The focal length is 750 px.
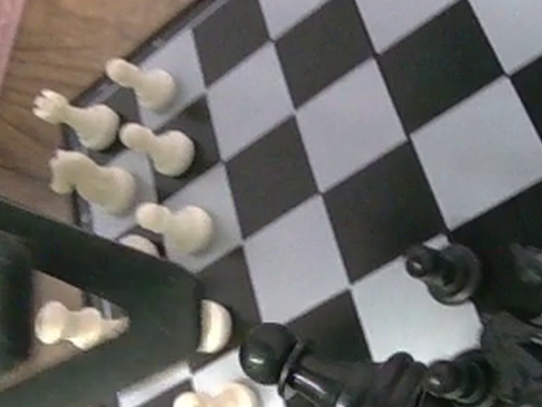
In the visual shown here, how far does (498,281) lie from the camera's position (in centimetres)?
18.2

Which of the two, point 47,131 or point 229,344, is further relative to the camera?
point 47,131

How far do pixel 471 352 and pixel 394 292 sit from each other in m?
0.030

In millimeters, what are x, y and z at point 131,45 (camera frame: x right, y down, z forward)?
(-60, -70, 339)

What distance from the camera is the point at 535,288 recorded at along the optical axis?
16.9 centimetres

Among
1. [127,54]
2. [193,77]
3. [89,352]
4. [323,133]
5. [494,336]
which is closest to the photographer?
[89,352]

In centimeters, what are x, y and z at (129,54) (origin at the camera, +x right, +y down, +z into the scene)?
(-5.6, -6.0, 30.9)

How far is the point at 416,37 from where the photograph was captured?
220 millimetres

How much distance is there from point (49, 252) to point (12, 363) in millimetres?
58

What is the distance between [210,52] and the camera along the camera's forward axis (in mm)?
278

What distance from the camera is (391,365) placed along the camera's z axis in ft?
0.300

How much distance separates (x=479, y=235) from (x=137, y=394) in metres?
0.129

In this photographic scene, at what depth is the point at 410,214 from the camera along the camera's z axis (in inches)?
8.03

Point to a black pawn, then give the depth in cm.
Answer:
[339, 390], 9.1 cm

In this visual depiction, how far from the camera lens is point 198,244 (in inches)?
9.82

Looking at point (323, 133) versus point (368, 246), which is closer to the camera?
point (368, 246)

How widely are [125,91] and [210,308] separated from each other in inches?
4.33

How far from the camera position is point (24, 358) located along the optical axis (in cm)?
8.6
